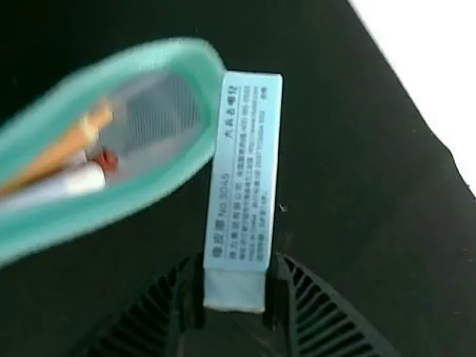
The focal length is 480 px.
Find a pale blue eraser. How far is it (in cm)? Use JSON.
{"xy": [243, 169], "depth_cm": 13.5}
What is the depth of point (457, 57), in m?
0.464
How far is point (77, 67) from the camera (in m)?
0.357
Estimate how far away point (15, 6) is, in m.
0.350
